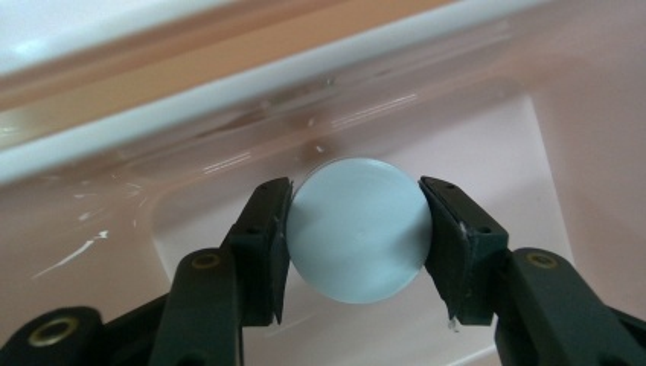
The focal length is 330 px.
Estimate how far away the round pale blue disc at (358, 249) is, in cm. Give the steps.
True size ≈ 3.6 cm
Edges: (358, 159), (358, 302)
Apparent size = 302 − 159 = 143 px
Depth = focal length × true size ÷ apparent size = 330 × 3.6 ÷ 143 = 8.3 cm
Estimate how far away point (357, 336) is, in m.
0.18
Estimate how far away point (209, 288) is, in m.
0.06
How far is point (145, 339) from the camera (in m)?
0.06
